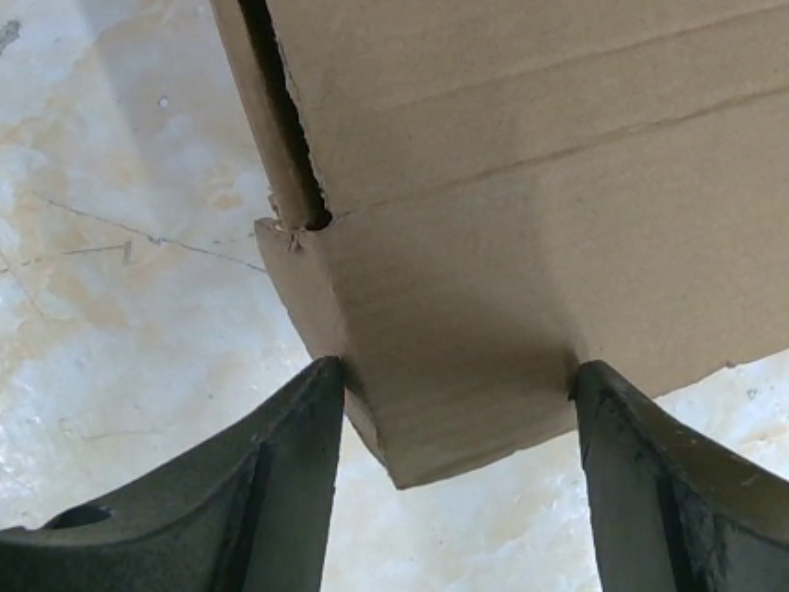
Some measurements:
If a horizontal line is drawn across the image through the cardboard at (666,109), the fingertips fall below it.
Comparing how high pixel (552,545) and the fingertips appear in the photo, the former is lower.
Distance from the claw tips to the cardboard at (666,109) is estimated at 0.068 m.
